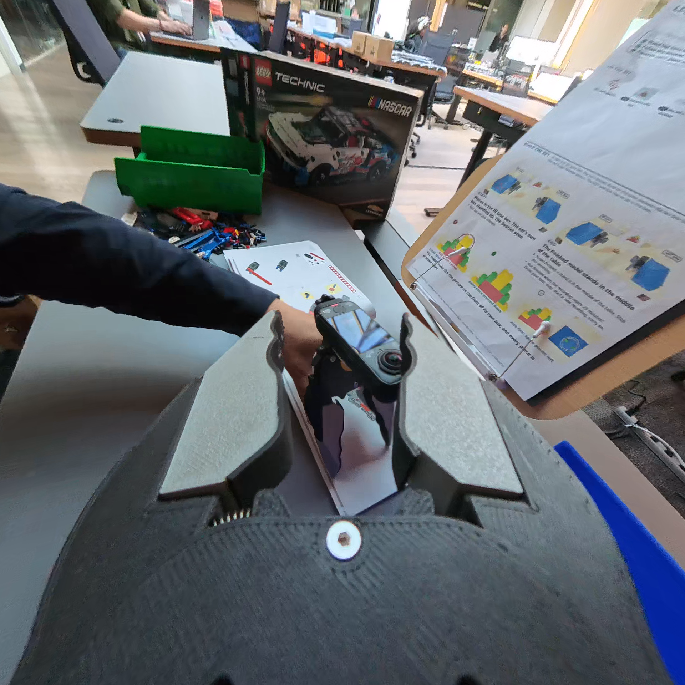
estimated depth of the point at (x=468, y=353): 0.397 metres.
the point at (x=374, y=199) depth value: 0.752 metres.
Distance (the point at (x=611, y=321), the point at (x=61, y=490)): 0.597 metres.
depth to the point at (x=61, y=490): 0.285 metres.
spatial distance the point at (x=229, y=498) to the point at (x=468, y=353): 0.390 metres.
